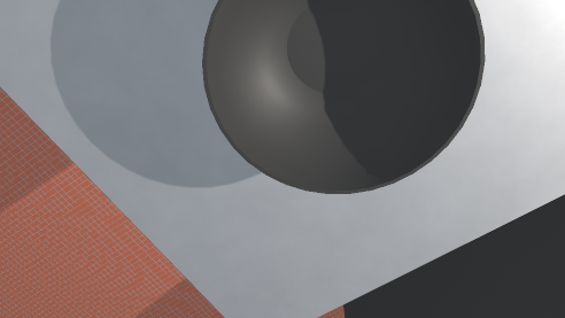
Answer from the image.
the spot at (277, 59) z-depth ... 42 centimeters
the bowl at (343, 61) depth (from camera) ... 42 centimeters
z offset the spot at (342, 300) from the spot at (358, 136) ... 12 centimeters
